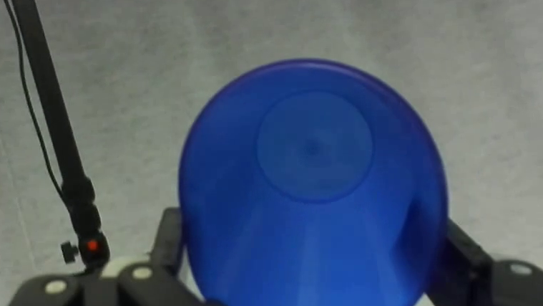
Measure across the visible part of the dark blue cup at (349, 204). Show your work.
Physical size ≈ 7.4 cm
Endpoints: (179, 204), (447, 204)
Size in the image = 447 − 179 = 268 px
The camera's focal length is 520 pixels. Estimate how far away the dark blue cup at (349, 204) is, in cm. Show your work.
Distance = focal length × physical size / size in the image = 520 × 7.4 / 268 = 14.4 cm
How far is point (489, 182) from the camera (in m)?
1.103
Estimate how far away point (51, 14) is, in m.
1.040
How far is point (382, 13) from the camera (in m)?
1.136
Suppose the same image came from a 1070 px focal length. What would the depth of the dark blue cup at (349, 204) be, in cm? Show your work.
Distance = focal length × physical size / size in the image = 1070 × 7.4 / 268 = 29.5 cm
